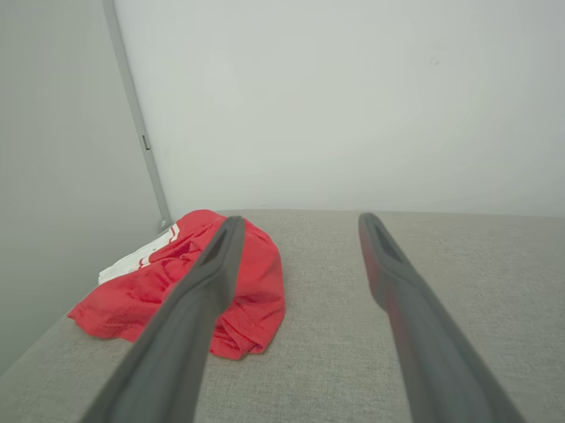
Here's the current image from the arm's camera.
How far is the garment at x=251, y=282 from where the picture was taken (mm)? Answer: 278mm
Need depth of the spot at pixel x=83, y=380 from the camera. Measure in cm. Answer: 27.0cm
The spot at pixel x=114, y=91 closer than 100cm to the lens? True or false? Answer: true
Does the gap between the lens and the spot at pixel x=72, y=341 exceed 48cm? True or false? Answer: false
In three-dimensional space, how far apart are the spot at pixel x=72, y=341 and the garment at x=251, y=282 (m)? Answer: 0.206m
